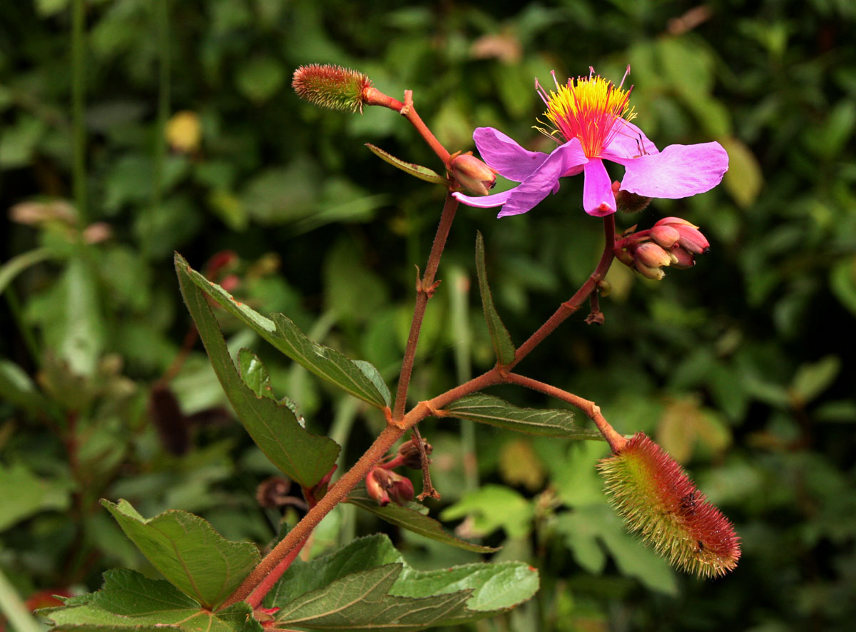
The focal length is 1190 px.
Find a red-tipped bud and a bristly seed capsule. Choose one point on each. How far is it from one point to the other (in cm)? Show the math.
Red-tipped bud: pixel (669, 510), depth ≈ 32.9 cm
Bristly seed capsule: pixel (331, 86), depth ≈ 35.3 cm
Difference across the image ≈ 15.4 cm
Depth difference = 35.3 − 32.9 = 2.4 cm
Total distance = √(difference across the image² + depth difference²) = √(15.4² + 2.4²) = 15.6 cm
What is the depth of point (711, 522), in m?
0.329
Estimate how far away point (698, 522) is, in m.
0.327
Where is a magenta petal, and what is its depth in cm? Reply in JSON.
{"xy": [676, 171], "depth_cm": 35.2}
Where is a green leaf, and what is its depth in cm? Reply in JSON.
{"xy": [257, 408], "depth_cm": 34.2}
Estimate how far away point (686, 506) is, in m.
0.328
